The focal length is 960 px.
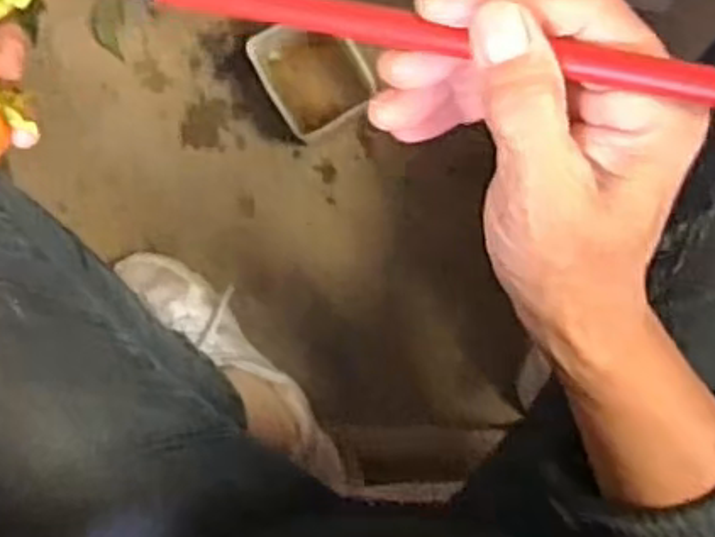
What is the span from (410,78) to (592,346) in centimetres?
10.3

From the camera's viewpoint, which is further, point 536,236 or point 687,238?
point 687,238

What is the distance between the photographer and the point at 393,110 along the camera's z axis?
0.987ft

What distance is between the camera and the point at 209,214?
0.809 meters

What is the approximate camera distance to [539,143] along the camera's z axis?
0.870 feet

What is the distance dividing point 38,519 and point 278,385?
0.271m

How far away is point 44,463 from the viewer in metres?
0.457

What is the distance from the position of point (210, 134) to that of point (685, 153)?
570mm

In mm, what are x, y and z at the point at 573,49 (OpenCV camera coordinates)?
(60, -61, 269)

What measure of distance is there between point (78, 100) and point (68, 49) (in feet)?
0.147

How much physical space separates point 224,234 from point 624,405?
0.531m

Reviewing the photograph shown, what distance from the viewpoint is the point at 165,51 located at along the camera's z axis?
0.792 meters

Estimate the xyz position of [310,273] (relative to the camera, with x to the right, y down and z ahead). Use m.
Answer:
(-0.040, 0.003, 0.811)

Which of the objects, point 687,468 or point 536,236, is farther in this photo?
point 687,468

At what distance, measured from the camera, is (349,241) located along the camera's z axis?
0.809m

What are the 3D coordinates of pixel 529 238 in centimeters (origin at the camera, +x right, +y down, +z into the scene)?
(4.9, -0.9, 28.3)

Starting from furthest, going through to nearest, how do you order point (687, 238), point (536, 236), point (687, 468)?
point (687, 238), point (687, 468), point (536, 236)

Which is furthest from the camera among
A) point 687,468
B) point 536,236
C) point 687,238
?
point 687,238

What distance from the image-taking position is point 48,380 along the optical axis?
1.465ft

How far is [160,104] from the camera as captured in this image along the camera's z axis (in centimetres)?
79.5

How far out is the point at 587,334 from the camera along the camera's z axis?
0.308m
